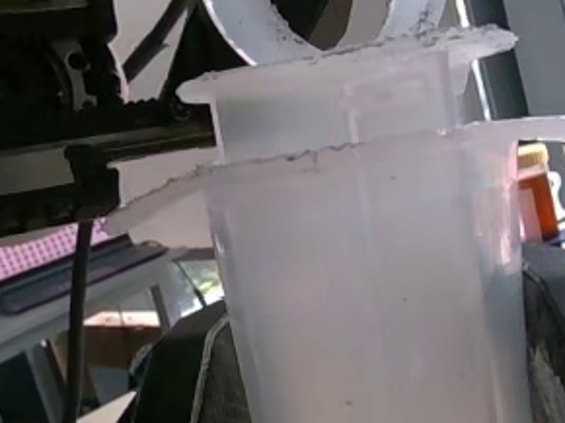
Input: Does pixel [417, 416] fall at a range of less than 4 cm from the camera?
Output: No
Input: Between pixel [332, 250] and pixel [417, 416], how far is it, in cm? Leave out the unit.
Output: 2.0
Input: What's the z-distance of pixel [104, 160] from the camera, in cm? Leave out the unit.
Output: 15.6
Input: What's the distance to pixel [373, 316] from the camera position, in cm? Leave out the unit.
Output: 7.7
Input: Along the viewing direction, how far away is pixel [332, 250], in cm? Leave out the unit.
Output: 7.6
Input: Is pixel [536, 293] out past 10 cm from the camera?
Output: No
